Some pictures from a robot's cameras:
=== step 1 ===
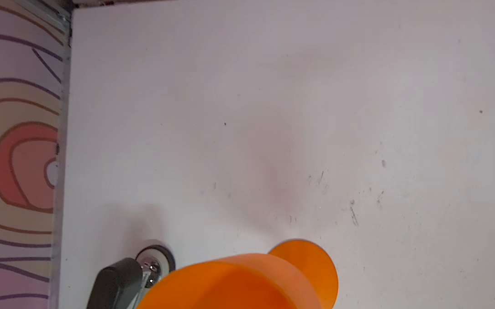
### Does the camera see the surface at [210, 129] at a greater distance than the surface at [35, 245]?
no

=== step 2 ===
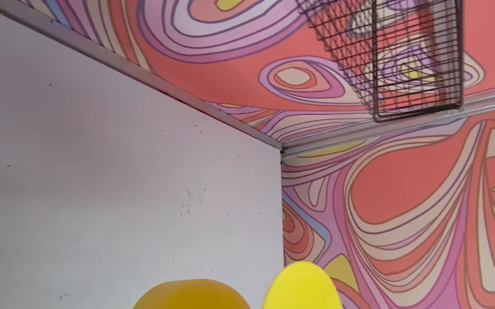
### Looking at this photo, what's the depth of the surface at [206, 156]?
It's about 630 mm away.

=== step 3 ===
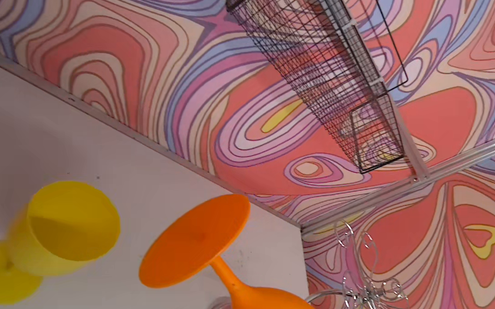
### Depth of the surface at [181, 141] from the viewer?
That's 752 mm.

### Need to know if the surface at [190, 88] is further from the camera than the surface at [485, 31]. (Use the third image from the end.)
yes

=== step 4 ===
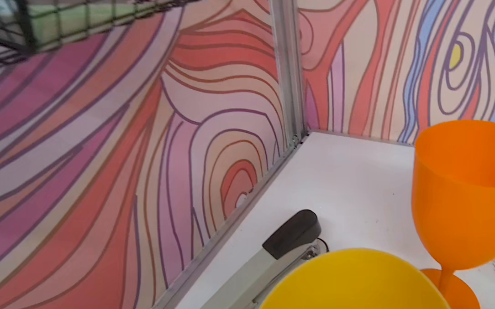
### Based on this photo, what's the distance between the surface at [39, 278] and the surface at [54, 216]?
51 mm or so.

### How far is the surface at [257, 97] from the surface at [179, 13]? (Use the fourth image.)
The distance is about 180 mm.

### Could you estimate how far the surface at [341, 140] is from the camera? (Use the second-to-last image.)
Depth: 766 mm.

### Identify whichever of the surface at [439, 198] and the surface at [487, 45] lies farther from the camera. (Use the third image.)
Farther: the surface at [439, 198]

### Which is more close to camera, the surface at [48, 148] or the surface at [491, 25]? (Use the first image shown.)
That's the surface at [491, 25].

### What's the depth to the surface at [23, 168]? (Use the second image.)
It's about 410 mm away.

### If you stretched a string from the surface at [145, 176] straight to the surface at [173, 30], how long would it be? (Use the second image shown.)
Roughly 211 mm.

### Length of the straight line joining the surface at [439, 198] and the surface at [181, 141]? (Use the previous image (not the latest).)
It's about 728 mm.

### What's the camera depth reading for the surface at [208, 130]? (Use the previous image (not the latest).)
Depth: 733 mm.

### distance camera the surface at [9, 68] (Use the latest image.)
That's 271 mm.

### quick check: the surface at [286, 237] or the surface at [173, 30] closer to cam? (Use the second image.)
That would be the surface at [173, 30].

